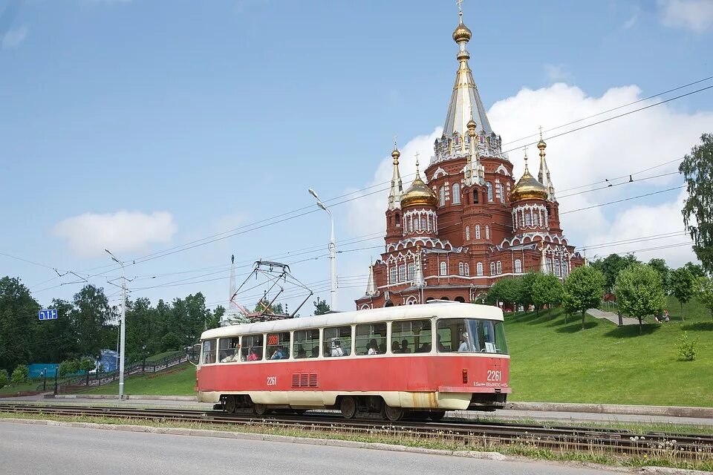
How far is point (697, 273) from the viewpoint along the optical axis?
5478cm

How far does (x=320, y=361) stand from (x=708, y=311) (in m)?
49.4

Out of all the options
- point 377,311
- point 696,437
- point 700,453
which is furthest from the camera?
point 377,311

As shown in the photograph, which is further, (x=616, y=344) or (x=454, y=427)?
(x=616, y=344)

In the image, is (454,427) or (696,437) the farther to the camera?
(454,427)

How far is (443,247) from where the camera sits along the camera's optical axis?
255 feet

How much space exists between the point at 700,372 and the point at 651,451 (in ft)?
73.9

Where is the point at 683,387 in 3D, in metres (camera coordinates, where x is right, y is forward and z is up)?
(14.08, 28.44, -6.47)

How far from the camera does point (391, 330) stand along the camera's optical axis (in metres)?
17.9

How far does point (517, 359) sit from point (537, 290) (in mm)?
19209

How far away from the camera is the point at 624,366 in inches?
1355

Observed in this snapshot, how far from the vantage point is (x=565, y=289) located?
5434 centimetres

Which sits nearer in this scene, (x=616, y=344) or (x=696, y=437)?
(x=696, y=437)

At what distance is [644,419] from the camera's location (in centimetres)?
2083

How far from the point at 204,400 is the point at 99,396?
101 ft

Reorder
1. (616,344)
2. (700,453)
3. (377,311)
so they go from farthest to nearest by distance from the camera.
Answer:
(616,344), (377,311), (700,453)

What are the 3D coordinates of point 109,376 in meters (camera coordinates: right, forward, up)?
(-24.80, 66.38, -13.99)

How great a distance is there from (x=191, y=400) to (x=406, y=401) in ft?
84.2

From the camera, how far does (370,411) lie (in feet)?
60.7

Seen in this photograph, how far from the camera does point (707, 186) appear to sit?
2015 inches

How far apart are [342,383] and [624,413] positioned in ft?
36.6

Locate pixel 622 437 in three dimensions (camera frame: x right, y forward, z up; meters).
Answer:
(5.25, 13.06, -3.96)

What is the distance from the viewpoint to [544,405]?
84.6 feet
